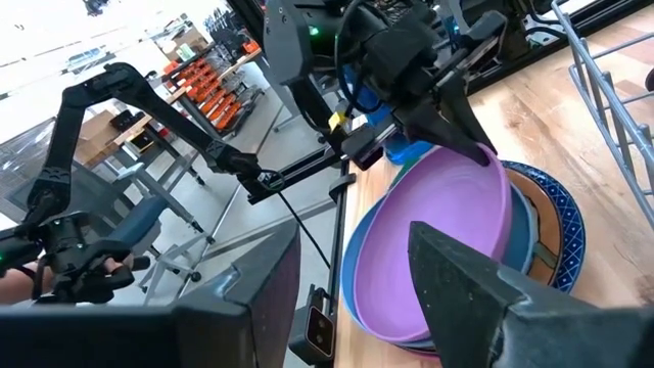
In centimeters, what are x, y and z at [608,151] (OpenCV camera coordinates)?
(30.6, -3.3, 35.6)

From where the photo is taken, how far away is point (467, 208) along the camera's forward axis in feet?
1.006

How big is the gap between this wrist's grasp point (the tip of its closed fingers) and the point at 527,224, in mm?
215

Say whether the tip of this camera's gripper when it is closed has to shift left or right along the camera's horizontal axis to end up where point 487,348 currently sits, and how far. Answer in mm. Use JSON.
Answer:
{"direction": "right", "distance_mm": 21}

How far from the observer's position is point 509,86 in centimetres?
56.6

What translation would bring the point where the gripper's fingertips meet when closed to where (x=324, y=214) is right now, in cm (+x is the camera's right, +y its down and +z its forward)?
(-1.9, 18.0, 195.0)

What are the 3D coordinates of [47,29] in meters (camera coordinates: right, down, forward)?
(-3.468, -1.903, 4.100)

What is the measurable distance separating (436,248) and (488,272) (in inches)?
0.60

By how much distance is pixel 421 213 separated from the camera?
0.365m

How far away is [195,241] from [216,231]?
20.9 centimetres

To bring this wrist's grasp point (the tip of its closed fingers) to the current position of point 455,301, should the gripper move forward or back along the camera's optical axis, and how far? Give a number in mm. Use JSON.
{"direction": "back", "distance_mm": 34}

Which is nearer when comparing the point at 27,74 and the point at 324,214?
the point at 324,214

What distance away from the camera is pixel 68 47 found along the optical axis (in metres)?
4.247

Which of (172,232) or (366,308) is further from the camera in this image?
(172,232)

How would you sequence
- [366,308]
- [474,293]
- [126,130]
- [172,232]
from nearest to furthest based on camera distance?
1. [474,293]
2. [366,308]
3. [126,130]
4. [172,232]

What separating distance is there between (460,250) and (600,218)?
12.40 inches

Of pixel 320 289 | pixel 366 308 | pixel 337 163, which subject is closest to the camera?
pixel 366 308

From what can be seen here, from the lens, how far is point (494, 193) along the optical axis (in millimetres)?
279

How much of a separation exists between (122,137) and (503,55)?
2536 mm

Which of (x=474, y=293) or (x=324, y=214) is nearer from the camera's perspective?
(x=474, y=293)

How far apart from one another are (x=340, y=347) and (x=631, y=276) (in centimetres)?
26.8

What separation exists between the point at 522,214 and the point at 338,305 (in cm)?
23.7

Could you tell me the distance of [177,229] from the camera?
10.118ft

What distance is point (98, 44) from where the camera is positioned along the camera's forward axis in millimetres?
4421

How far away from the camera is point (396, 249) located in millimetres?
364

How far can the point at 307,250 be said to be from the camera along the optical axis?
6.101 feet

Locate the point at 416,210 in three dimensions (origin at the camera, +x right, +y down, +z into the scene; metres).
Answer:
(0.102, 0.031, 0.373)
